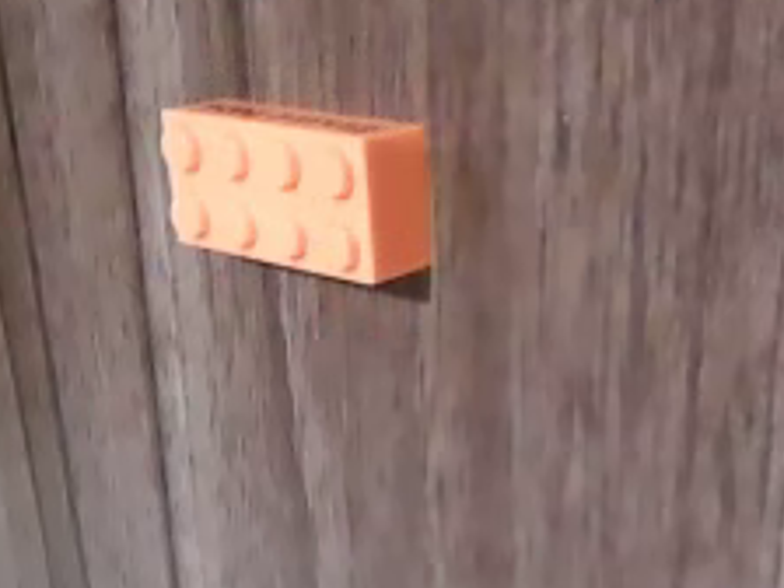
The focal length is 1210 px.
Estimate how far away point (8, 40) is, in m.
0.19
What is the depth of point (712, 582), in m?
0.14
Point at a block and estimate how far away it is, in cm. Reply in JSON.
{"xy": [295, 190], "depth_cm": 14.3}
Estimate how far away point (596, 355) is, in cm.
13.9
